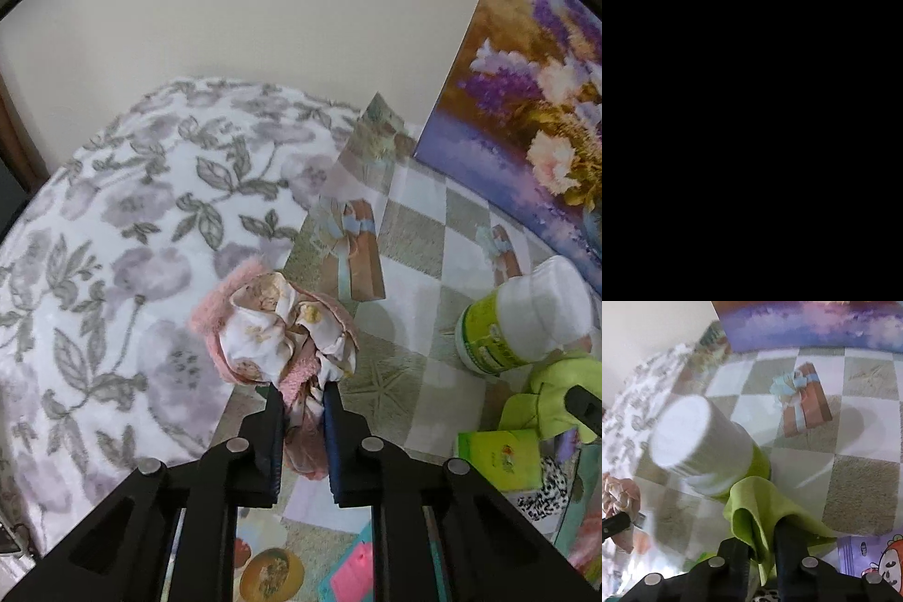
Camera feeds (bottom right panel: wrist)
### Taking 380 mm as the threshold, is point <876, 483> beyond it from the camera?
No

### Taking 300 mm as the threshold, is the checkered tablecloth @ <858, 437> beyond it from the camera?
No

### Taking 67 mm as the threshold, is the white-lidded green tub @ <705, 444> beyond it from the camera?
Yes

